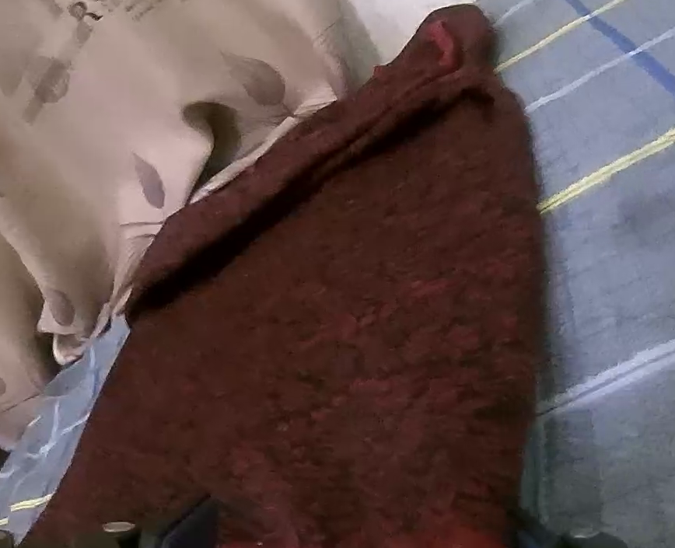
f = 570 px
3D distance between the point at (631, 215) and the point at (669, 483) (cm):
11.3
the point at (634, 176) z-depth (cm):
21.1
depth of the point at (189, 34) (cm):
63.8
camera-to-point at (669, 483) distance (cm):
11.5
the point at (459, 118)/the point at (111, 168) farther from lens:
point at (111, 168)
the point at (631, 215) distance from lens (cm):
19.6
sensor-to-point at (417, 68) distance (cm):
44.1
